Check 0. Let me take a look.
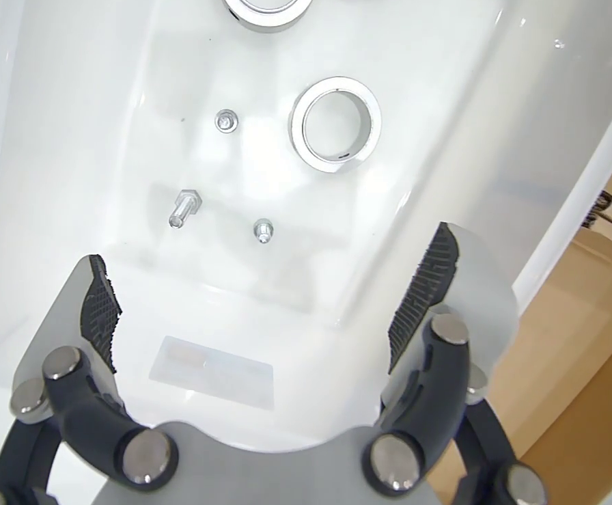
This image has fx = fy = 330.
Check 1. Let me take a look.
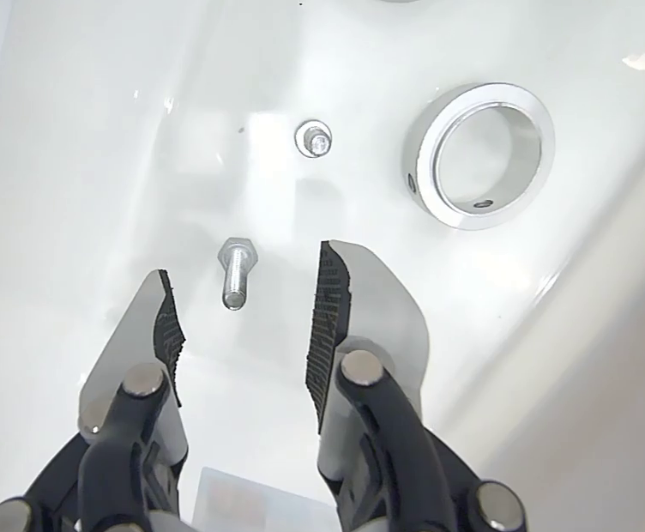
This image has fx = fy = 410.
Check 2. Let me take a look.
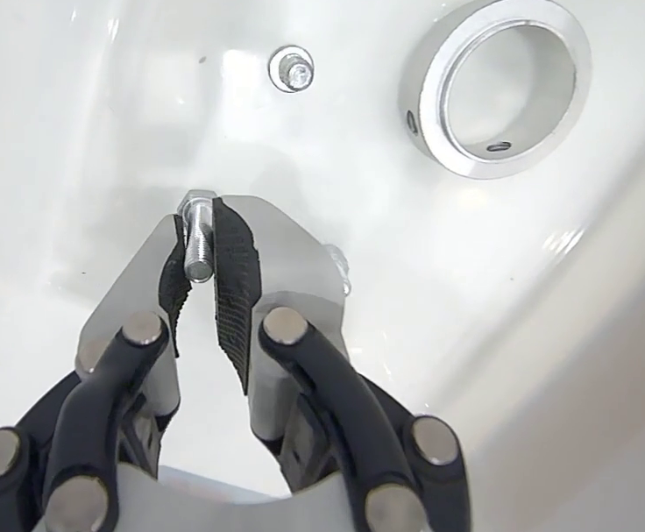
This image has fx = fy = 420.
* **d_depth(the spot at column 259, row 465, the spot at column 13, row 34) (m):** 0.107
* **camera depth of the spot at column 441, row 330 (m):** 0.178
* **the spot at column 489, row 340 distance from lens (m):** 0.185
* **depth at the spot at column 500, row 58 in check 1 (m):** 0.148
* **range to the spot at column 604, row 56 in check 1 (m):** 0.153
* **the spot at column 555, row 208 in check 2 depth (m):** 0.159
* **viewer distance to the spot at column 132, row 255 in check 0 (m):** 0.199
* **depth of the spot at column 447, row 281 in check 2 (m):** 0.167
